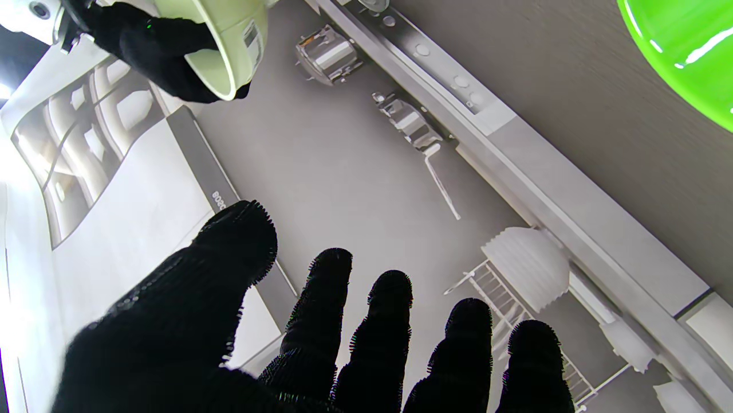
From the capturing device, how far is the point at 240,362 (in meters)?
0.486

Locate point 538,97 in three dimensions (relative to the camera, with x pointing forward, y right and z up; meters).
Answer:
(0.391, 0.226, 0.154)

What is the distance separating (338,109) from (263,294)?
34.0 centimetres

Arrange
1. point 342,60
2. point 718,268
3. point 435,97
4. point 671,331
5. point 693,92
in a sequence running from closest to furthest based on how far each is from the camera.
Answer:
1. point 693,92
2. point 718,268
3. point 671,331
4. point 435,97
5. point 342,60

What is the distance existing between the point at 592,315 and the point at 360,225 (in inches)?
12.80

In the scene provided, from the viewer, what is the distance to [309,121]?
565mm

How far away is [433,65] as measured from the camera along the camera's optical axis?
530mm

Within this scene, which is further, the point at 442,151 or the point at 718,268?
the point at 442,151

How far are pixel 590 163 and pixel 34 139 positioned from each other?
1171 mm

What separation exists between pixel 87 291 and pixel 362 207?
594mm

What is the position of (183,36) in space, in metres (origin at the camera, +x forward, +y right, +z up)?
(0.251, -0.141, 0.148)

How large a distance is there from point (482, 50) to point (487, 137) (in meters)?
0.121

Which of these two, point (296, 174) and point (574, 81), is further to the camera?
point (296, 174)

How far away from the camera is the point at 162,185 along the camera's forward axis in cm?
59.2

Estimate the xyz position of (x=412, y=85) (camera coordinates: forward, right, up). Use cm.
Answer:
(52.8, 9.2, 22.6)

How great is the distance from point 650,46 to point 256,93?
0.595m

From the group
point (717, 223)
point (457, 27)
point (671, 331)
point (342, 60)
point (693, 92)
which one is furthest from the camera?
point (342, 60)

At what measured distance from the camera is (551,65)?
32.6 cm

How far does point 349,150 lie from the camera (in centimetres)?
52.9

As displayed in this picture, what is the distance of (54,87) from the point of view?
2.601ft

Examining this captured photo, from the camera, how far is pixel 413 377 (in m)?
0.425

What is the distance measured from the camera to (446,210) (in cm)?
46.2

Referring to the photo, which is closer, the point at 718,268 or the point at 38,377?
the point at 718,268
